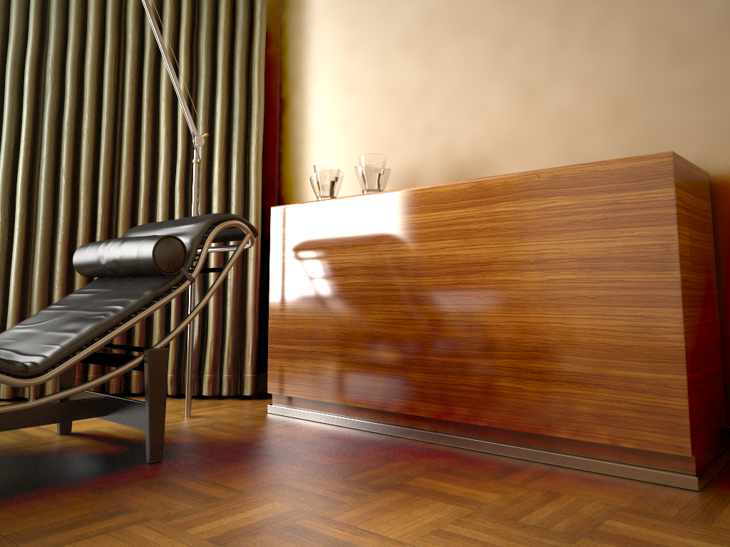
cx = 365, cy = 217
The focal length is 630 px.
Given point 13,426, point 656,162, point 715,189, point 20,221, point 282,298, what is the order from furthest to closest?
point 20,221
point 282,298
point 715,189
point 13,426
point 656,162

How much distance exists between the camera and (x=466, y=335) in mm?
2100

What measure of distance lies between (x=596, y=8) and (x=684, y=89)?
0.47 metres

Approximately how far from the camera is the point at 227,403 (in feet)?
9.71

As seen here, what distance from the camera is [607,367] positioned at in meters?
1.79

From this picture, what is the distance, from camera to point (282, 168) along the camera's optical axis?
136 inches

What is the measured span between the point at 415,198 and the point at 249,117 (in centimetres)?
142

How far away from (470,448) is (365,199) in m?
0.98

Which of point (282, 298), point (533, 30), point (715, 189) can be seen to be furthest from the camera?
point (282, 298)

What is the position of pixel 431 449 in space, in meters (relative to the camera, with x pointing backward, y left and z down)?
(-2.08, -0.22, 0.77)

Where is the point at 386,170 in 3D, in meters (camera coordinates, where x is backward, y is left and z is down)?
(-2.60, -0.09, -0.19)

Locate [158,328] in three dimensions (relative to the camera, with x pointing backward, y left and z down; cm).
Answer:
(-316, 104, 56)

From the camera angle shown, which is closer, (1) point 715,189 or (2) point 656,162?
(2) point 656,162

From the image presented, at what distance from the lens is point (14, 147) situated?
3.18 meters

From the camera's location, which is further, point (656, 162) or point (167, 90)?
point (167, 90)

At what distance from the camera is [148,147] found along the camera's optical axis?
3.26 meters

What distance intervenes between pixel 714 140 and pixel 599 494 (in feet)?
3.93

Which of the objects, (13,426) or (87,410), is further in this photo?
(87,410)

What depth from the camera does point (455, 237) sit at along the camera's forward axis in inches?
85.2

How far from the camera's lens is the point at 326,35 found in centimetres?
333

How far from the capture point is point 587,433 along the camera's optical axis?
181 cm

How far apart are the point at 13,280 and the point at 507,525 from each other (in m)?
2.64

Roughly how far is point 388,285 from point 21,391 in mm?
1972
